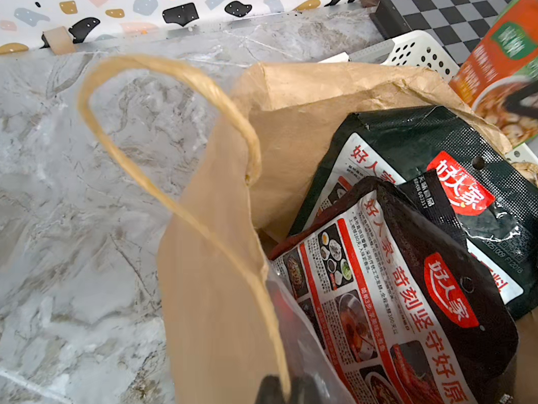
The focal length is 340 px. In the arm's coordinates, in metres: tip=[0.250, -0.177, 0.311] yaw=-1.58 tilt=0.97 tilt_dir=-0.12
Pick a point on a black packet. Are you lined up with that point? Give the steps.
Black packet: at (417, 139)
Going straight down, the gripper lands at: (245, 395)
Offset right in the image ≈ 0.102 m
Offset up in the image ≈ 0.149 m
Image right, in the arm's axes = (cos(yaw), sin(yaw)) = (cos(-1.58), sin(-1.58)) = (-0.009, -1.000)
Image up, in the arm's axes = (-sin(yaw), cos(yaw)) = (1.000, -0.009)
Move = offset right × image right + offset up × image up = 0.102 × (-0.009, -1.000) + 0.149 × (1.000, -0.009) = (0.148, -0.103) m
Target = tip + move = (0.250, -0.177) + (0.148, -0.103) = (0.398, -0.280) m
Distance to move = √(0.148² + (-0.103)²) = 0.180 m
Lined up (within 0.02 m)? 0.180 ≥ 0.02, so no
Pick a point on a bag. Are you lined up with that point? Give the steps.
Bag: at (292, 103)
Going straight down, the gripper lands at: (245, 395)
Offset right in the image ≈ 0.007 m
Offset up in the image ≈ 0.136 m
Image right, in the arm's axes = (cos(yaw), sin(yaw)) = (cos(-1.58), sin(-1.58)) = (-0.009, -1.000)
Image up, in the arm's axes = (-sin(yaw), cos(yaw)) = (1.000, -0.009)
Move = offset right × image right + offset up × image up = 0.007 × (-0.009, -1.000) + 0.136 × (1.000, -0.009) = (0.136, -0.008) m
Target = tip + move = (0.250, -0.177) + (0.136, -0.008) = (0.386, -0.185) m
Distance to move = √(0.136² + (-0.008)²) = 0.136 m
Lined up (within 0.02 m)? 0.136 ≥ 0.02, so no
